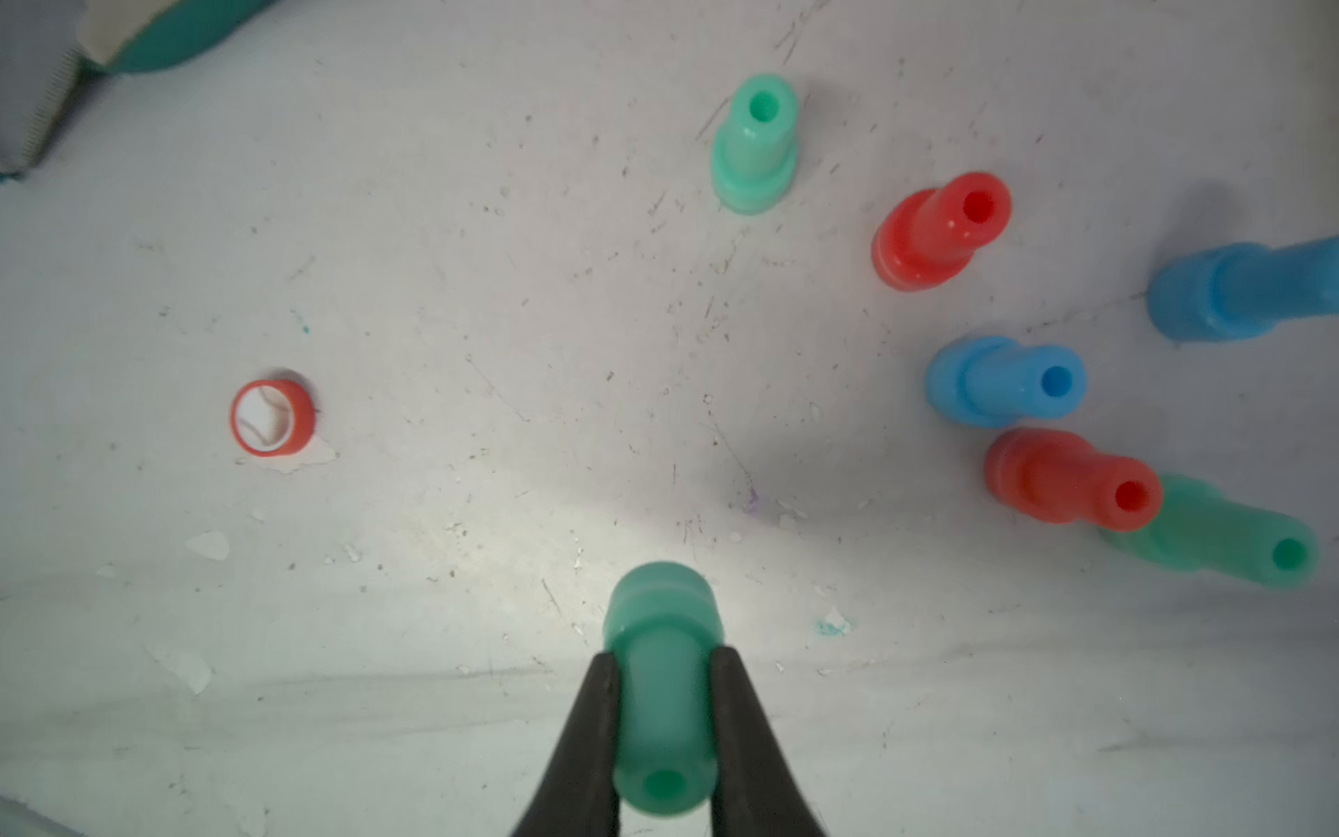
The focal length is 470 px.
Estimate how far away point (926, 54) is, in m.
0.15
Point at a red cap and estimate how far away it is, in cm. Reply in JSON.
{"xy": [1048, 475], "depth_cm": 13.2}
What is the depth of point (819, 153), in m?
0.16
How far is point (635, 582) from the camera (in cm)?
10.3
